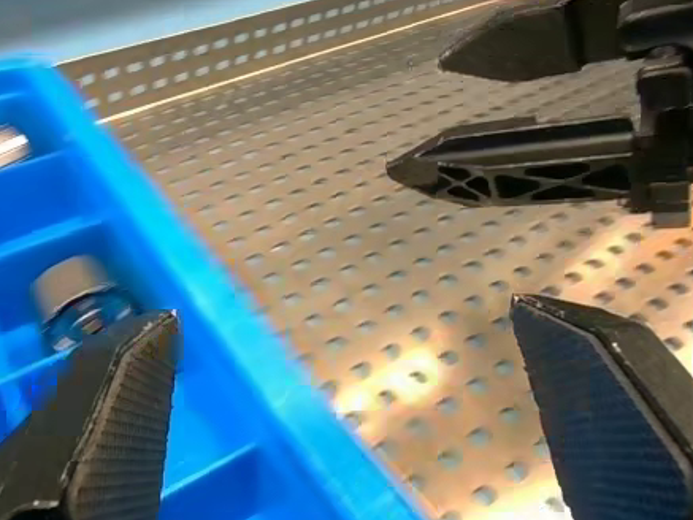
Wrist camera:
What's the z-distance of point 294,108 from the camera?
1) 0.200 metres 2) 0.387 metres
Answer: 2
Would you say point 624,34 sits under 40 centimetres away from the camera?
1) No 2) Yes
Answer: 2
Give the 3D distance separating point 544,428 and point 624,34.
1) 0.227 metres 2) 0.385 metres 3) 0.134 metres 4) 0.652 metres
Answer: 3
